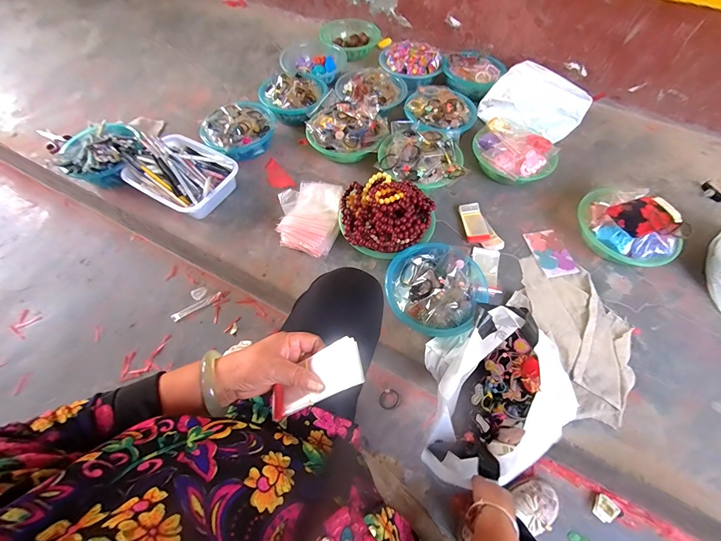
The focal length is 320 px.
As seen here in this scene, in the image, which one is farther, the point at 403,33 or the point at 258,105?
the point at 403,33

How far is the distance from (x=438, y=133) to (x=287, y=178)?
472mm

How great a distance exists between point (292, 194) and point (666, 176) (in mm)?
1187

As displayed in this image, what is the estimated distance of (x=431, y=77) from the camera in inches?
45.84

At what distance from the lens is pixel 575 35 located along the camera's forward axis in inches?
43.50

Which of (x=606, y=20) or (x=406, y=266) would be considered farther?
(x=606, y=20)

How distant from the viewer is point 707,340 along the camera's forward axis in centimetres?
75.5

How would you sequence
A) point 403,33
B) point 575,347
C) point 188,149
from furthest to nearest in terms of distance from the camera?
point 403,33 > point 188,149 > point 575,347

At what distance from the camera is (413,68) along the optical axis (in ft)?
3.76

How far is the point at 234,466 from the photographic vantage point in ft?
0.81

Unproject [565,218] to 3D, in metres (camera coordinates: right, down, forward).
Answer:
(0.590, -0.150, 0.925)

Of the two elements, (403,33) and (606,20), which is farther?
(403,33)

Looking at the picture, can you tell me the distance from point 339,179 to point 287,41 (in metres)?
0.97

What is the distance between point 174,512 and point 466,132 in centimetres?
113.7

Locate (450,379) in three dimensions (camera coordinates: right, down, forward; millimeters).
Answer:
(150, 183, 539)

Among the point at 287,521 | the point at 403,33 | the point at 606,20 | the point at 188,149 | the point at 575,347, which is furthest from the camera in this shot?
the point at 403,33

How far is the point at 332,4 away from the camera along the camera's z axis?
1360 millimetres

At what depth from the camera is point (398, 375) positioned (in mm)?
868

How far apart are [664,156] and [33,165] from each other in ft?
7.27

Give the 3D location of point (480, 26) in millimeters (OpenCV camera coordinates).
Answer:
(450, -919, 1211)

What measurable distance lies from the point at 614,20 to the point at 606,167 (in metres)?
0.47

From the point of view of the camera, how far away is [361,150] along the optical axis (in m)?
0.97

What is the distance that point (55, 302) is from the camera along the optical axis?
102.0 cm
